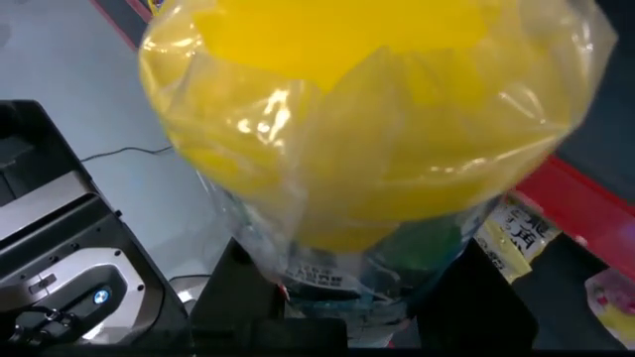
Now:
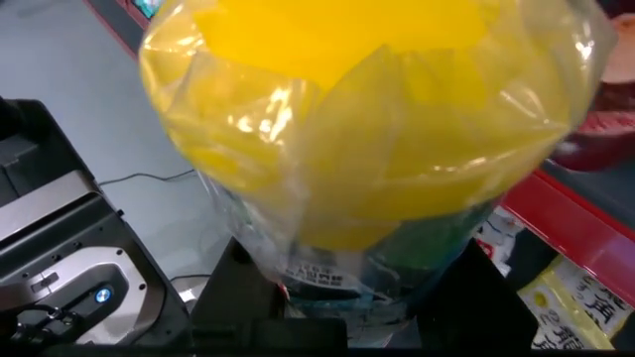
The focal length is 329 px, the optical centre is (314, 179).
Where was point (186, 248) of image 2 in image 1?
[172, 215]
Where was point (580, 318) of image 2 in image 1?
[504, 245]
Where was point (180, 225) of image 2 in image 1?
[167, 195]
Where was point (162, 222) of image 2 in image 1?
[150, 192]
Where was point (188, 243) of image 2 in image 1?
[174, 211]
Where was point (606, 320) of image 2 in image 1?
[526, 246]
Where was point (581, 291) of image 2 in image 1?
[508, 222]
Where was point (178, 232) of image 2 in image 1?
[165, 201]
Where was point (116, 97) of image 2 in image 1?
[111, 79]
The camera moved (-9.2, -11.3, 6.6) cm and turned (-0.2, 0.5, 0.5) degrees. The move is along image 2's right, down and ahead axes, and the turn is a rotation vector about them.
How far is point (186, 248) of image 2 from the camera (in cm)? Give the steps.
Match in image 1: (172, 215)
Lens distortion: small
Corrected for the turn = (172, 215) rotated by (0.2, -0.5, -0.5) degrees = (169, 215)
Parallax in y = 215 − 248 = -33 px
Pixels from centre = 215 − 179 = 36 px
Depth = (focal length × move down − pixels from centre × move ahead) / parallax = (329 × (-11.3) − 36 × 6.6) / (-33) = (-3717.7 − 237.6) / (-33) = -3955.3 / (-33) = 119.9 cm
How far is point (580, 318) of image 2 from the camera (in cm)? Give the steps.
Match in image 1: (504, 245)
Lens distortion: small
Corrected for the turn = (504, 245) rotated by (0.2, -0.5, -0.5) degrees = (501, 242)
Parallax in x = 501 − 580 = -79 px
Pixels from centre = 501 − 314 = 187 px
Depth = (focal length × move right − pixels from centre × move ahead) / parallax = (329 × (-9.2) − 187 × 6.6) / (-79) = (-3026.8 − 1234.2) / (-79) = -4261 / (-79) = 53.9 cm
